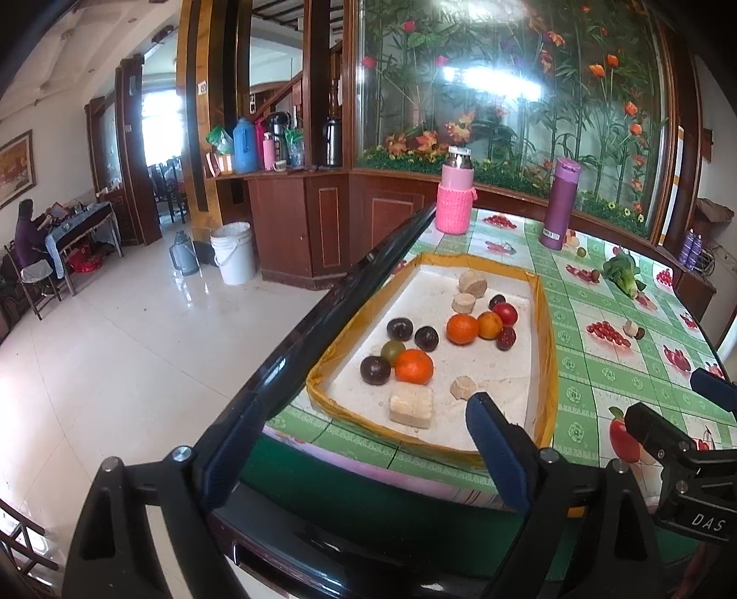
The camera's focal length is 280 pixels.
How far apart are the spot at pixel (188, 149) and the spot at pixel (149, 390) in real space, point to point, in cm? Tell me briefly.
It comes to 168.8cm.
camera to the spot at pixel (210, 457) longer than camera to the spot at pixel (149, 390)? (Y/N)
N
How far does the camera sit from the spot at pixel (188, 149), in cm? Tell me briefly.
Looks like 153.0cm.
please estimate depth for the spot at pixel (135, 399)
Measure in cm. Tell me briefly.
Looks like 101.6cm.
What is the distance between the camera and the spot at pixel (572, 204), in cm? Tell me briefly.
I'd say 48.4cm.
